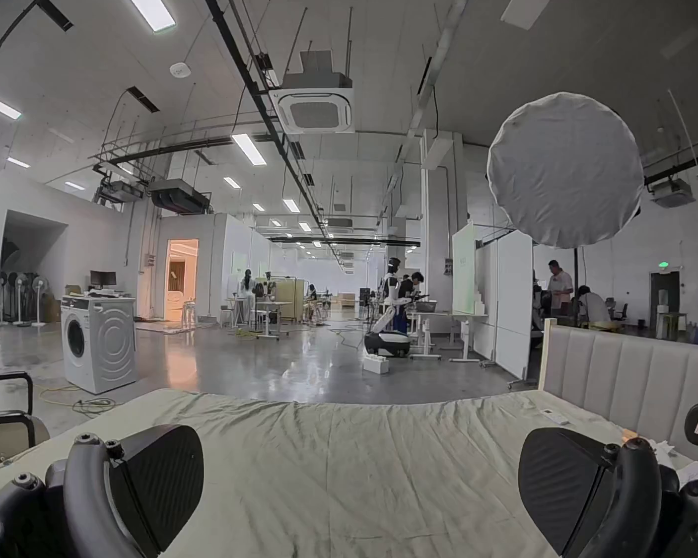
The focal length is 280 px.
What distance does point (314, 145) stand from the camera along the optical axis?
733.2 cm

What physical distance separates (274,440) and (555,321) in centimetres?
143.2

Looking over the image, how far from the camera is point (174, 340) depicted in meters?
4.656

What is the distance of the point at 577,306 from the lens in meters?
1.394

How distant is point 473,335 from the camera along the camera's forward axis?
173.04 inches

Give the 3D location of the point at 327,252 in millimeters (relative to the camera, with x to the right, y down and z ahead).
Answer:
(-615, -742, 7997)

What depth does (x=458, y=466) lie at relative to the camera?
25.95 inches

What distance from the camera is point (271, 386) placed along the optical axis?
2.758 meters

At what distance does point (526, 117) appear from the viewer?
1010 mm

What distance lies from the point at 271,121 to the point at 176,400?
4.506 meters

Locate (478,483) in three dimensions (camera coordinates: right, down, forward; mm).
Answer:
(337, 539, 562)

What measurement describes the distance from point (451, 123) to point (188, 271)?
7.686 metres

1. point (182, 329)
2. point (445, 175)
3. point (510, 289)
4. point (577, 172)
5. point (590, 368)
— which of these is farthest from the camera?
point (445, 175)

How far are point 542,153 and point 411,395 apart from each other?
7.620ft

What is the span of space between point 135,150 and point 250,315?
225.53 inches

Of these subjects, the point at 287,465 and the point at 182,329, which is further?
the point at 182,329

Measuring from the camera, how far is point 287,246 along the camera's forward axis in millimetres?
7891

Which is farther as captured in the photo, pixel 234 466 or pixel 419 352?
pixel 419 352

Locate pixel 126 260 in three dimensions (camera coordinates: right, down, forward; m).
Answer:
(-5.888, -0.548, 5.998)

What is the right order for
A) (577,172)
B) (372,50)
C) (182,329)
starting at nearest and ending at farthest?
(577,172) < (372,50) < (182,329)

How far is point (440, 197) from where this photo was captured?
6357mm

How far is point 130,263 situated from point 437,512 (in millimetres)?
8195
